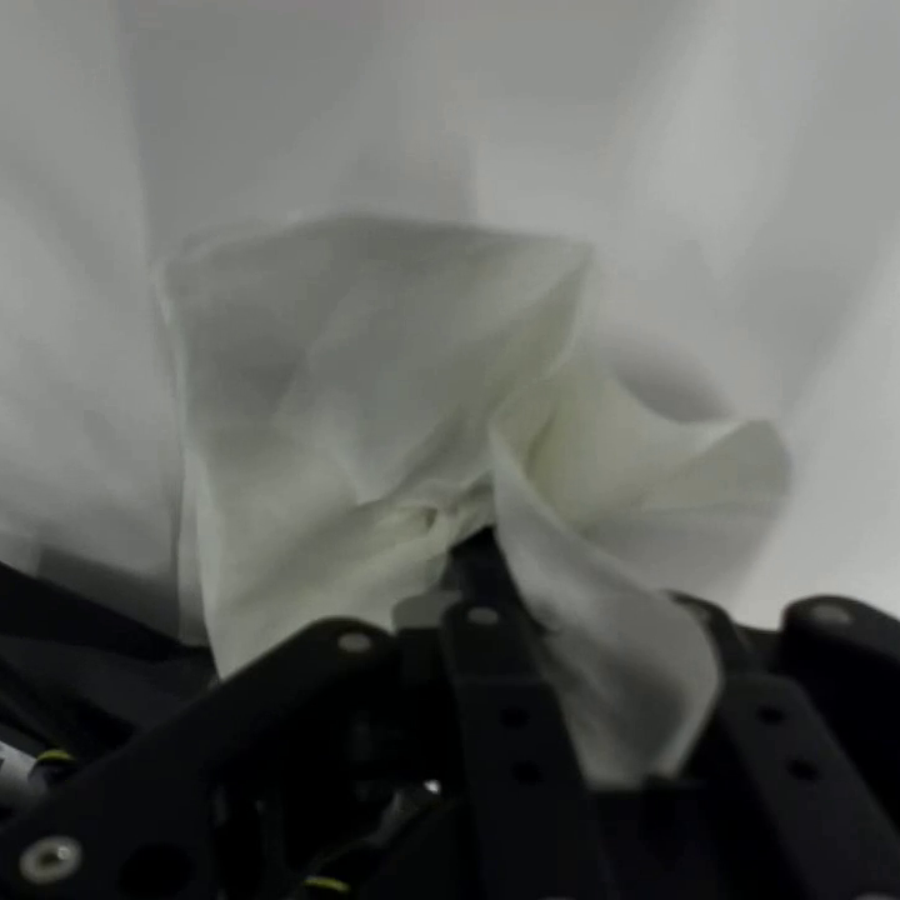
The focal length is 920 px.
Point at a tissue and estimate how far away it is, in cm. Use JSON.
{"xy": [338, 361], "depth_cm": 15.9}
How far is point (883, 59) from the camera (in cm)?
11.5
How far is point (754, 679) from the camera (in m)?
0.104
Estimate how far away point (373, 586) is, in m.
0.170
